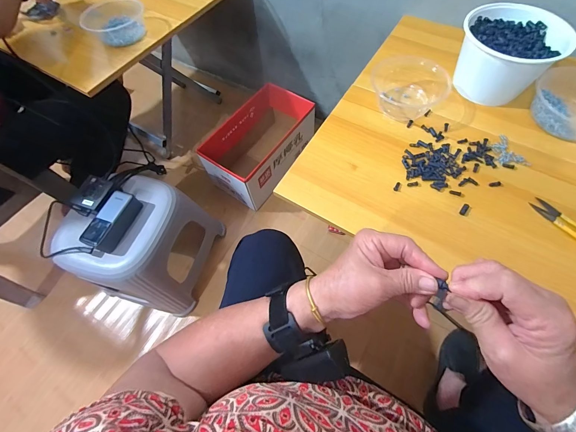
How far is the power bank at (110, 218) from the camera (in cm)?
64.0
